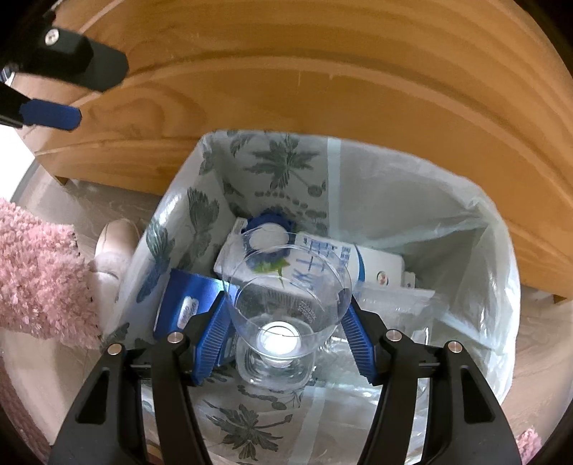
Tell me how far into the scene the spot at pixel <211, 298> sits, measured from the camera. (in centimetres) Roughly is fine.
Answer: 14 cm
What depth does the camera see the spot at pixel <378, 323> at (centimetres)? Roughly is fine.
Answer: 8 cm
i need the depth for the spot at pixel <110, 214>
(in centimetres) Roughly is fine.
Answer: 38 cm
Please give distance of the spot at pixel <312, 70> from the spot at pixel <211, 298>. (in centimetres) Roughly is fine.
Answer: 16 cm
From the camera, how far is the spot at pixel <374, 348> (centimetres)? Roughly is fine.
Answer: 7 cm
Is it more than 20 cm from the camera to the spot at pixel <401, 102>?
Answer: nope
